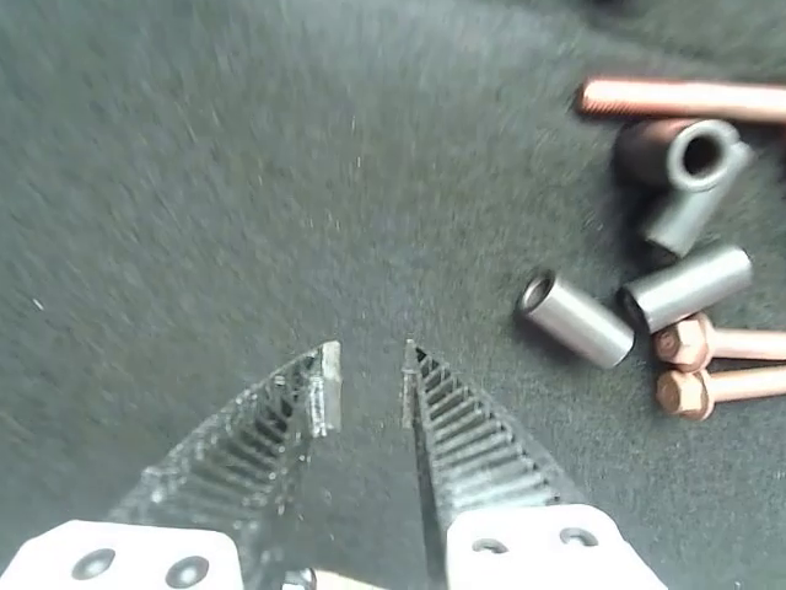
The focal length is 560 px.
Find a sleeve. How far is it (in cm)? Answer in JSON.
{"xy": [576, 320], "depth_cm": 16.4}
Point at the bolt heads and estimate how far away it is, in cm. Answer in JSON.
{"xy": [687, 393], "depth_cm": 17.4}
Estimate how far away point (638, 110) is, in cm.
15.4
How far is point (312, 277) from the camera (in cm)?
16.6
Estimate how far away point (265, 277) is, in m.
0.166
